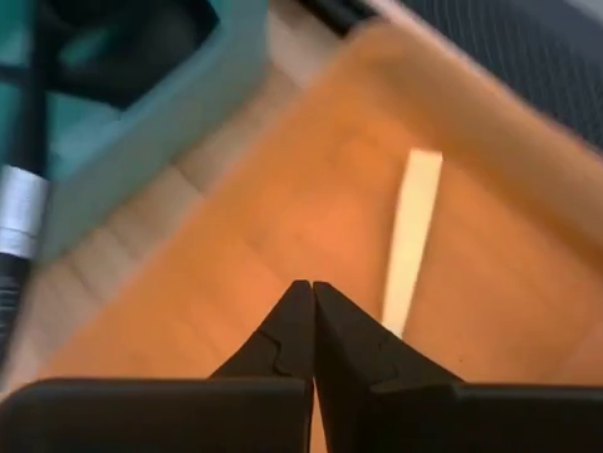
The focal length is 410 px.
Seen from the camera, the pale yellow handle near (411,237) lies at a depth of 8.7 in.
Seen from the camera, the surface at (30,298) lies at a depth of 9.7 in.
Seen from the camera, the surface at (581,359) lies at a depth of 8.2 in.
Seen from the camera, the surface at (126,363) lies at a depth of 9.1 in.
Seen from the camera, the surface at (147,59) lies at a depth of 9.4 in.
